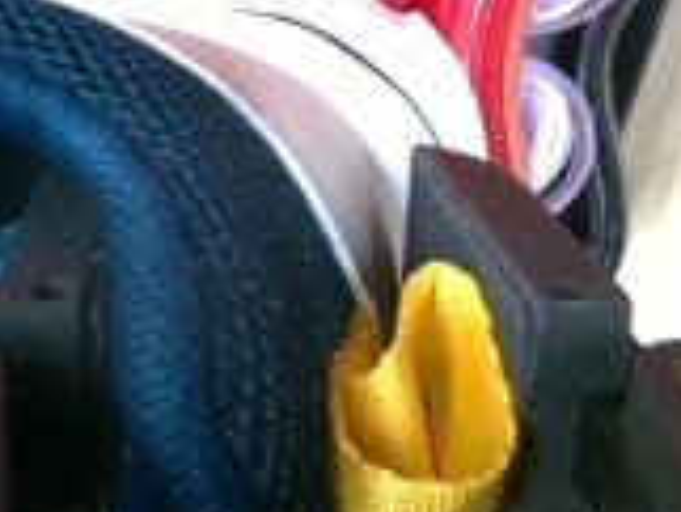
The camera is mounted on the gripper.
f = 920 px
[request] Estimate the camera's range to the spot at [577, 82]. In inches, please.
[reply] 13.7
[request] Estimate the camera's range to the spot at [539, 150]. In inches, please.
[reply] 13.6
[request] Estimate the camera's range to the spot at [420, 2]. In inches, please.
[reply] 6.4
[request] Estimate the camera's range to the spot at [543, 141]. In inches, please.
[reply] 13.5
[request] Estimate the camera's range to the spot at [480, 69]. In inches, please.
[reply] 6.4
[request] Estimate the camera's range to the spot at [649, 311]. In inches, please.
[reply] 18.5
